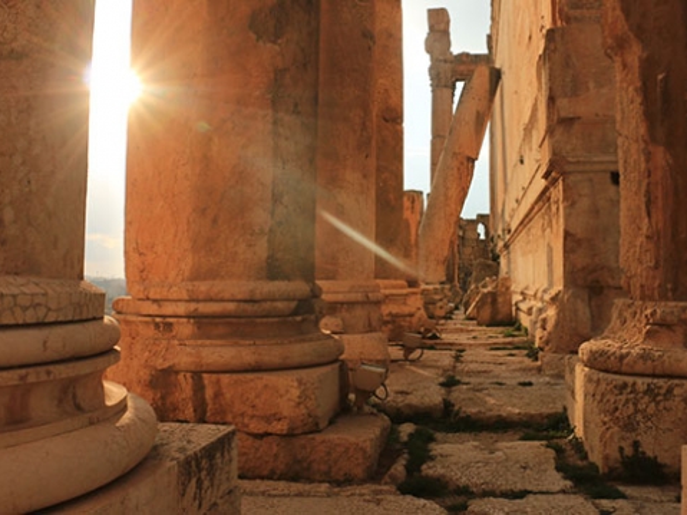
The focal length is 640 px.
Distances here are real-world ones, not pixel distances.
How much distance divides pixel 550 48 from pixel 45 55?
5400 mm

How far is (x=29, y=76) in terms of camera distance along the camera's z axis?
5.53 ft

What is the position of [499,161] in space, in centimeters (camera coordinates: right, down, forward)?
(474, -291, 1936)

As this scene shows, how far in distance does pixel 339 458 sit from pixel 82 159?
6.40 feet

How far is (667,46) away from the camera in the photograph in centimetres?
336

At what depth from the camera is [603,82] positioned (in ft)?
19.5

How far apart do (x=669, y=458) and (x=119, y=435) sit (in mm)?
2564

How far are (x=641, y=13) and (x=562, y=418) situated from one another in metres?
2.50

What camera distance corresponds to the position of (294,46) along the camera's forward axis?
3640mm

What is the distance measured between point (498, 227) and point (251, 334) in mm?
18341

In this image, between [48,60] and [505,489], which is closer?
[48,60]

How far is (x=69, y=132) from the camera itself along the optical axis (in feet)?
5.97

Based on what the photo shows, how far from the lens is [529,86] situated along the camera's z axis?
31.9ft

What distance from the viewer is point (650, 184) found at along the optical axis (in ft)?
11.2

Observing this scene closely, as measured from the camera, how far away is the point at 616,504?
2.75m

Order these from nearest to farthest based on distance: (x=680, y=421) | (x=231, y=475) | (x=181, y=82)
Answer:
1. (x=231, y=475)
2. (x=680, y=421)
3. (x=181, y=82)

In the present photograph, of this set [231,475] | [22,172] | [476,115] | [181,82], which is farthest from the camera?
[476,115]

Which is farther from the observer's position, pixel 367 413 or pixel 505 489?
pixel 367 413

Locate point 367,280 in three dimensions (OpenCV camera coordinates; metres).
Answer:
(0.25, 0.23, 6.43)

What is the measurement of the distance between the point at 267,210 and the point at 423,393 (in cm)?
209

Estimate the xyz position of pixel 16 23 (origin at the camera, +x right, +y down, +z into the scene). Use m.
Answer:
(-0.82, -0.59, 1.66)

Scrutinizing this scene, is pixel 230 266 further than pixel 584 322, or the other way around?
pixel 584 322

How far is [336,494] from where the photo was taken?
296cm
